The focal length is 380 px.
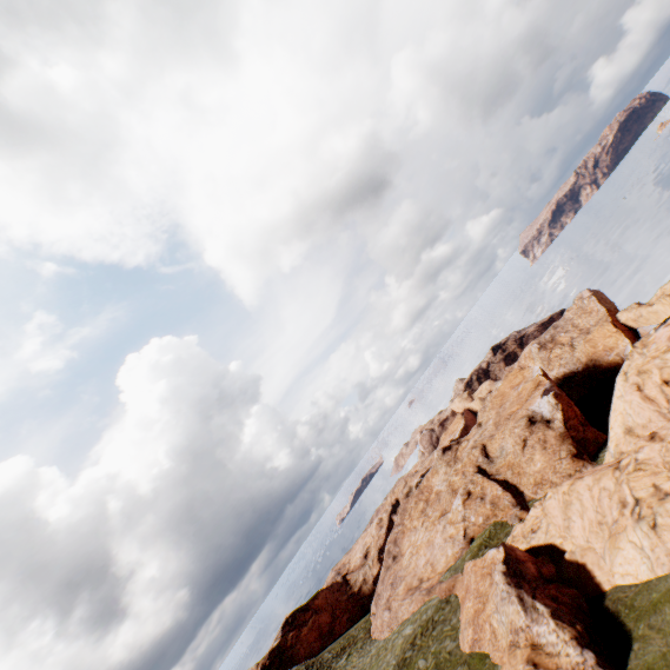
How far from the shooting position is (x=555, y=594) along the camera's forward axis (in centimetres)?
1863

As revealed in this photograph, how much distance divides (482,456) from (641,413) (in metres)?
25.2

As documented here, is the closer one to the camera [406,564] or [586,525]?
[586,525]

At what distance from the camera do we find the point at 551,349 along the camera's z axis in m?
67.0

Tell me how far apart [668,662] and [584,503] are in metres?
10.4

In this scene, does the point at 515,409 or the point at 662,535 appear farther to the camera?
the point at 515,409

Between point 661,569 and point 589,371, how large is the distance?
47349 mm

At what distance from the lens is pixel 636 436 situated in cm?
2298

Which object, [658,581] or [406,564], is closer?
[658,581]

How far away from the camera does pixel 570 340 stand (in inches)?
2491

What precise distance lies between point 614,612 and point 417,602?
22632 millimetres

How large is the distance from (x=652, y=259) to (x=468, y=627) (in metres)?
77.3

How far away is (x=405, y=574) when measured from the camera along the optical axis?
4347cm

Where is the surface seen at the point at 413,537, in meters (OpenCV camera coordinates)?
(11.34, 28.36, 53.82)

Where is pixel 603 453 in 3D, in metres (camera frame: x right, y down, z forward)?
(23.09, 10.13, 31.72)

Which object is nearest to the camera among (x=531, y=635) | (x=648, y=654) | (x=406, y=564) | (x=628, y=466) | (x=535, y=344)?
(x=648, y=654)

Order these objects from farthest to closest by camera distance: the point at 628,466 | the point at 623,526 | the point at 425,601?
the point at 425,601, the point at 628,466, the point at 623,526

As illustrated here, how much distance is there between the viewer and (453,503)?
42725mm

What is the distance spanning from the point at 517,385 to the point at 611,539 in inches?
1470

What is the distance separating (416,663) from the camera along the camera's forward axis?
25263mm

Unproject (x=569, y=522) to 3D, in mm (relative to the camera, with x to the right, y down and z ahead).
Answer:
(14168, 11205, 22544)

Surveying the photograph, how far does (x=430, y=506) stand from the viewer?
57039mm

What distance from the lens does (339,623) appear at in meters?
57.7
